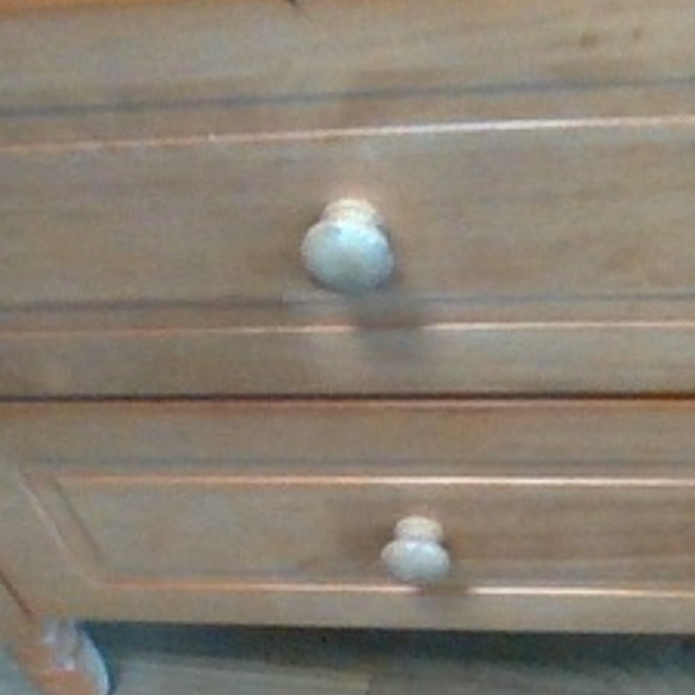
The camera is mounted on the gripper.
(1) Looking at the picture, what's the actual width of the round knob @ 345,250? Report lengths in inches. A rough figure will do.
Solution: About 1 in.
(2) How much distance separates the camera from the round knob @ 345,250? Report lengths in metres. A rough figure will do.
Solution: About 0.33 m.
